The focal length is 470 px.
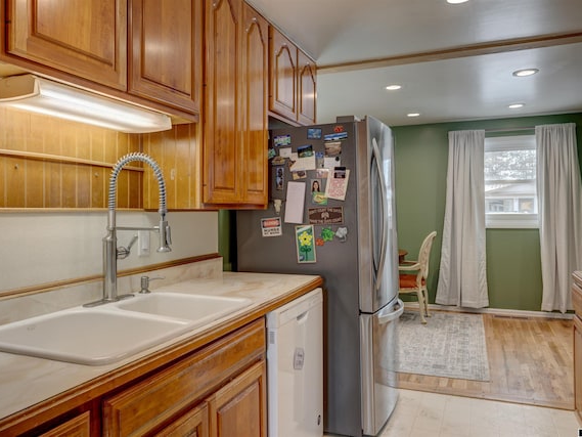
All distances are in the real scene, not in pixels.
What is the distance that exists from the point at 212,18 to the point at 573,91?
3679 mm

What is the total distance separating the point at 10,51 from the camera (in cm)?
118

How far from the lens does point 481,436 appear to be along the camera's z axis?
263cm

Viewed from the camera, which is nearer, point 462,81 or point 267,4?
point 267,4

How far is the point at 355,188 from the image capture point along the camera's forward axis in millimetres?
2562

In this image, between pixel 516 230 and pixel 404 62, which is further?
pixel 516 230

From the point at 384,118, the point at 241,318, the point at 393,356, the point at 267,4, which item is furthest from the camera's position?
the point at 384,118

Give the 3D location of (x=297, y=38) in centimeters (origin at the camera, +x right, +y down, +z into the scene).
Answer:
(4, -107, 281)

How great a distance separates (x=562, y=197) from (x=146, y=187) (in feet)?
15.6

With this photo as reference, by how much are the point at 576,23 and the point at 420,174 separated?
3.38 m

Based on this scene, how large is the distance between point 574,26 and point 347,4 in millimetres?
1323

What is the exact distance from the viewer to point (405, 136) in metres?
6.00

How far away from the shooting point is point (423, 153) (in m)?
5.90

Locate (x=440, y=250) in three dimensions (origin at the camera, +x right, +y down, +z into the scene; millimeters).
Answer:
(1831, 389, 5803)

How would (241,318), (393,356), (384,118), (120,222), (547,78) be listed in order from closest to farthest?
(241,318)
(120,222)
(393,356)
(547,78)
(384,118)

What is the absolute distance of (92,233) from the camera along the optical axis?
1851 mm

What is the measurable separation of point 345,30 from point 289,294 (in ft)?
5.09

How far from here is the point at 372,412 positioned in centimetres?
259

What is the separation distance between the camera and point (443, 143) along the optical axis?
19.1 ft

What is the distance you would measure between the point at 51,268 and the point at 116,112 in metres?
0.61

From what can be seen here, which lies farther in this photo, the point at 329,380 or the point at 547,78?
the point at 547,78

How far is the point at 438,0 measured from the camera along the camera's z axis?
7.54 ft

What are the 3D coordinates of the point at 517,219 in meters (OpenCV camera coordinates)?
(2.65, 0.01, 5.56)
